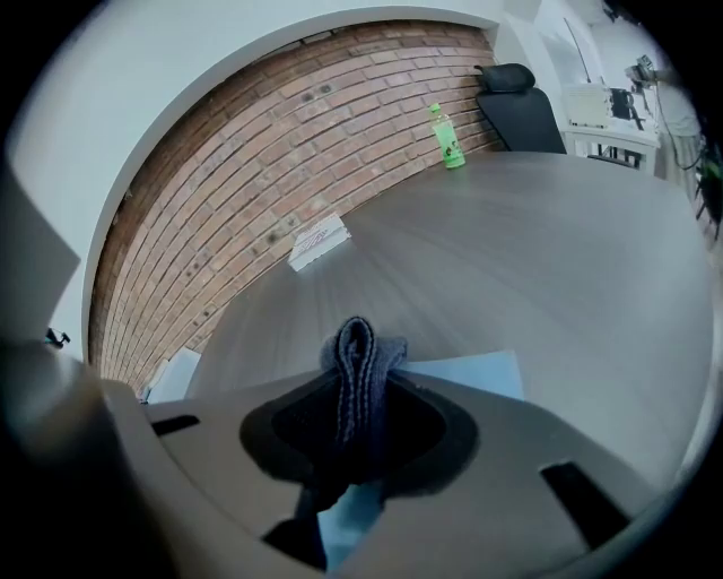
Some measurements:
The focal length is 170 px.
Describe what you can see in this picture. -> A wide, fisheye view looks across a table in a room, with a gripper holding a folded dark cloth in the foreground. A few items sit on the table near the far edge, and a dark chair stands behind it. The background has white walls and some cluttered furniture off to the right.
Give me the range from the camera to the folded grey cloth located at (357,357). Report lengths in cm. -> Somewhere near 9.7 centimeters.
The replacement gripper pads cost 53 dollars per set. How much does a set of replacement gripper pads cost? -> A set of replacement gripper pads costs 53 dollars.
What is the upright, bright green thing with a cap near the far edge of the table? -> A plastic bottle
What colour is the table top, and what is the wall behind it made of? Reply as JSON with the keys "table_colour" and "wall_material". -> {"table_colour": "grey", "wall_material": "brick"}
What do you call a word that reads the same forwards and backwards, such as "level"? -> A word that reads the same in both directions is called a palindrome.
